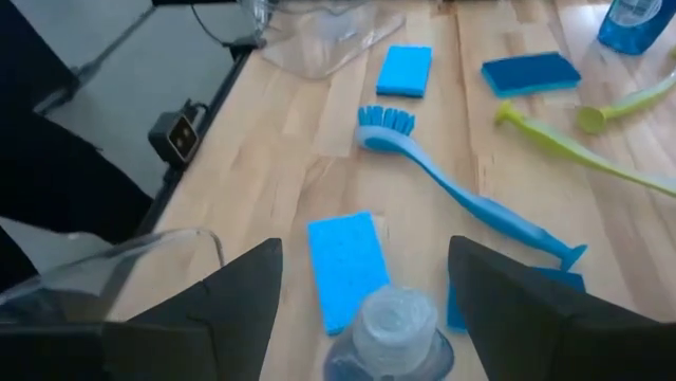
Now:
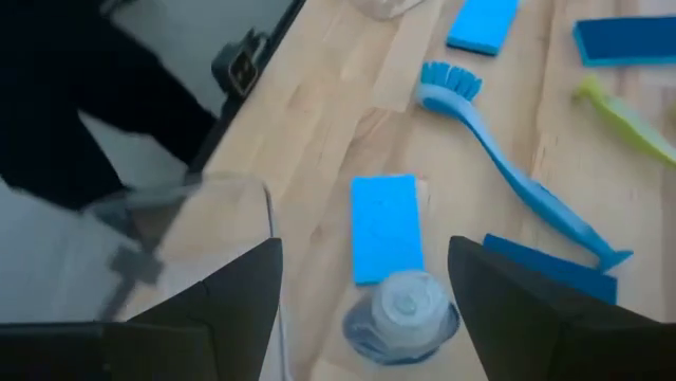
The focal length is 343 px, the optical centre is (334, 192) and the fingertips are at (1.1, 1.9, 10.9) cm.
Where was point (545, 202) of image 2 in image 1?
[498, 214]
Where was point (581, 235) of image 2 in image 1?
[538, 239]
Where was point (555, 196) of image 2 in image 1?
[505, 207]
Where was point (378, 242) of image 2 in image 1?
[345, 283]
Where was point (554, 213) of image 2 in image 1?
[509, 223]
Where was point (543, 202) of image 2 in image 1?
[496, 215]
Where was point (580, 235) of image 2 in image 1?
[537, 239]
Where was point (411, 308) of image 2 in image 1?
[397, 323]
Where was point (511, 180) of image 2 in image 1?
[462, 200]
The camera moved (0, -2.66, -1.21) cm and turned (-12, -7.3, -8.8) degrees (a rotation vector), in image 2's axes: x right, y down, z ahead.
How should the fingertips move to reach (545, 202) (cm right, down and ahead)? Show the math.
Same point in image 1: (498, 214)
Lens distortion: small
With the camera's turn undone = (498, 214) rotated by (12, 7.3, 8.8) degrees = (555, 171)
Parallax in y = 171 - 202 = -31 px
Pixels from centre = 171 - 192 = -21 px
Depth = (focal length × move down - pixels from centre × move ahead) / parallax = (343 × (-2.66) - (-21) × (-1.21)) / (-31) = (-912.38 - 25.41) / (-31) = -937.79 / (-31) = 30.3 cm
Right of the camera = (x - centre x) × depth / focal length = (545 - 334) × 30.3 / 343 = 18.6 cm
Down from the camera = (y - centre y) × depth / focal length = (202 - 192) × 30.3 / 343 = 0.9 cm
From the fingertips = (right, down, depth) - fingertips = (18.6, 0.9, 30.3) - (1.1, 1.9, 10.9) = (17.5, -1.0, 19.4) cm
Between the fingers? no
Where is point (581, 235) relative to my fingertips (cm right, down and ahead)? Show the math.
Same point in image 1: (538, 239)
Lens distortion: small
With the camera's turn undone = (538, 239) rotated by (12, 7.3, 8.8) degrees = (593, 204)
Parallax in y = 204 - 235 = -31 px
Pixels from centre = 204 - 192 = 12 px
Depth = (focal length × move down - pixels from centre × move ahead) / parallax = (343 × (-2.66) - 12 × (-1.21)) / (-31) = (-912.38 - (-14.52)) / (-31) = -897.86 / (-31) = 29.0 cm
Right of the camera ≈ 21.1 cm
Down from the camera ≈ 3.7 cm
From the fingertips = (right, down, depth) - fingertips = (21.1, 3.7, 29.0) - (1.1, 1.9, 10.9) = (20.0, 1.8, 18.1) cm
Between the fingers? no
